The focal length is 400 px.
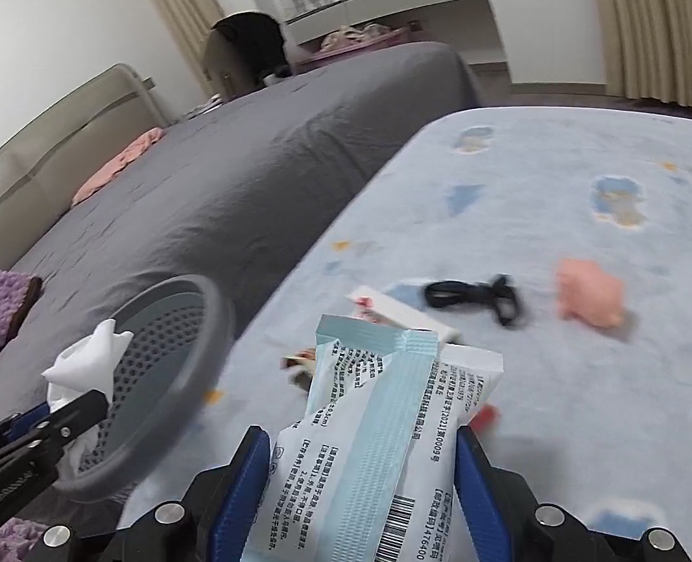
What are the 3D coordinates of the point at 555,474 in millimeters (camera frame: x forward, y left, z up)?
(154, -100, -88)

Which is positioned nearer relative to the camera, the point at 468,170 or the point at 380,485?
the point at 380,485

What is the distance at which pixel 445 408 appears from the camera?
0.12 m

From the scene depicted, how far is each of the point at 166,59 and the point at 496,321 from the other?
10.531 feet

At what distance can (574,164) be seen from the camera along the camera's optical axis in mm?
344

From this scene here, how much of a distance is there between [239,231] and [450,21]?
7.879 ft

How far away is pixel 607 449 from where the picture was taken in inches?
5.93

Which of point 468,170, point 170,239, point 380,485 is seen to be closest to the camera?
point 380,485

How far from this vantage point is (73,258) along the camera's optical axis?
0.78 m

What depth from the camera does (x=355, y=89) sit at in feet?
2.79

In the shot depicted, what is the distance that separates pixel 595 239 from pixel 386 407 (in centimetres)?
23.7

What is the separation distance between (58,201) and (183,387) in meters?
2.32

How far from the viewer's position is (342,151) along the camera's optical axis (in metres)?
0.78

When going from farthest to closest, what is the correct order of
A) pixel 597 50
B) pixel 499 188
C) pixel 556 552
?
1. pixel 597 50
2. pixel 499 188
3. pixel 556 552

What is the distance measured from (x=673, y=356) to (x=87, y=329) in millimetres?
630

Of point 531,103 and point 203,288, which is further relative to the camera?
point 531,103

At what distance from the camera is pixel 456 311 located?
0.26m

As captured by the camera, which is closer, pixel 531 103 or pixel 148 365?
pixel 148 365

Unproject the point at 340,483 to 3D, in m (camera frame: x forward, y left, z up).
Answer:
(0.096, 0.002, -0.053)

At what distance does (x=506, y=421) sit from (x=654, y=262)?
165mm

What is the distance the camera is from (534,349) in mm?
212

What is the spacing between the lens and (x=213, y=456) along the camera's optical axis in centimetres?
23.8

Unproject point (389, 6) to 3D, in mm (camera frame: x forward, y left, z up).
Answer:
(2007, -240, 1703)
